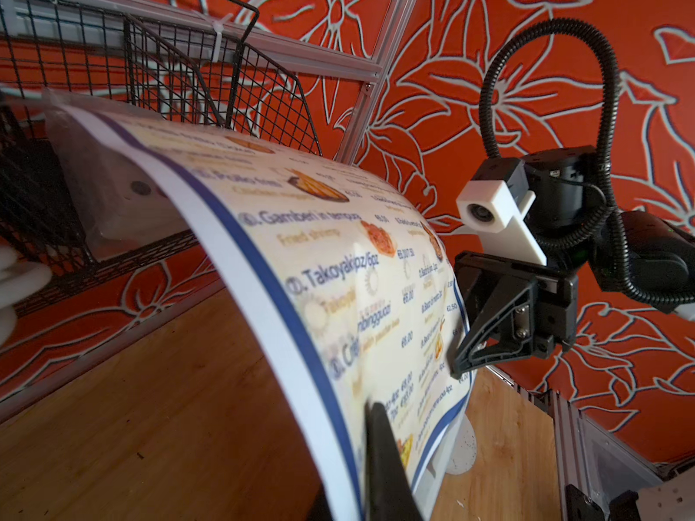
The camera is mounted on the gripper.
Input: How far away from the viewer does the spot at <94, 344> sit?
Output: Maybe 0.438 m.
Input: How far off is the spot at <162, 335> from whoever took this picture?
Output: Depth: 0.474 m.
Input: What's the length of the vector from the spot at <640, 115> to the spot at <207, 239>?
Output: Somewhere around 0.680 m.
